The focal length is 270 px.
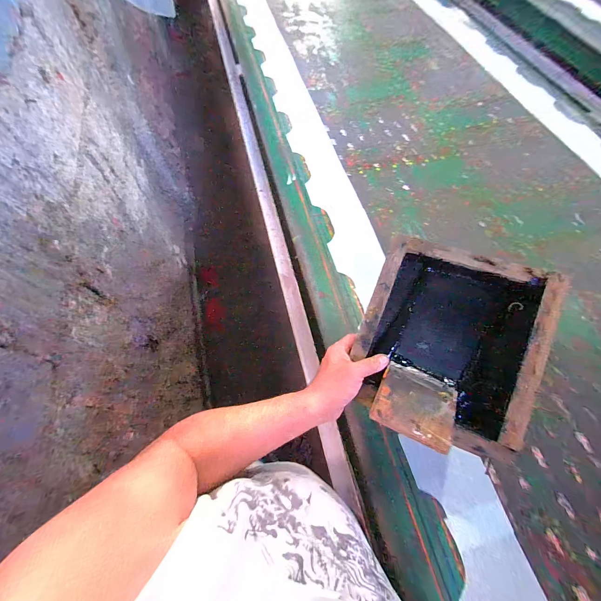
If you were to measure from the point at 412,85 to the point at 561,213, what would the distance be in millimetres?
730

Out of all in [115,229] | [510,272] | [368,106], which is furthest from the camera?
[368,106]

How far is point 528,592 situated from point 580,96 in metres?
1.74

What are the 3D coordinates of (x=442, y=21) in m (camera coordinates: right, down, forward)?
(0.724, -1.422, 1.378)

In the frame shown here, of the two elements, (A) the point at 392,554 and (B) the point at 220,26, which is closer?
(A) the point at 392,554

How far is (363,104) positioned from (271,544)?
126.8 centimetres

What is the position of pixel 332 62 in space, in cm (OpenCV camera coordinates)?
(13.3, -99.2, 112.7)

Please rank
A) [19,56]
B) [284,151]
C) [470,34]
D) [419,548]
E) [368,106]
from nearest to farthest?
[419,548] < [19,56] < [284,151] < [368,106] < [470,34]

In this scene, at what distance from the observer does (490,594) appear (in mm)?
428

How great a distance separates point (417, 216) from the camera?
2.554ft

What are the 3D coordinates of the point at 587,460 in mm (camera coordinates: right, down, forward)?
(542, 302, 511)

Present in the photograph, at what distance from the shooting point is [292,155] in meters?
0.88

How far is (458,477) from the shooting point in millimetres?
494

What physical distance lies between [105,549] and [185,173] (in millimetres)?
1708

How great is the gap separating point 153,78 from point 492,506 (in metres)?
2.25

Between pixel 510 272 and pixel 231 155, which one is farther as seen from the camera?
pixel 231 155

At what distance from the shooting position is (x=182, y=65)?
1623 millimetres

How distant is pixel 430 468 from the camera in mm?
500

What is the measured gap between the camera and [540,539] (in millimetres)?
473

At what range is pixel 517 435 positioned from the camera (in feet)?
1.15

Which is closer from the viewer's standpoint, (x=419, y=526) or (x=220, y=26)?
(x=419, y=526)

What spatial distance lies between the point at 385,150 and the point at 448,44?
31.85 inches

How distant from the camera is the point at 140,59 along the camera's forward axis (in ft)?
4.74
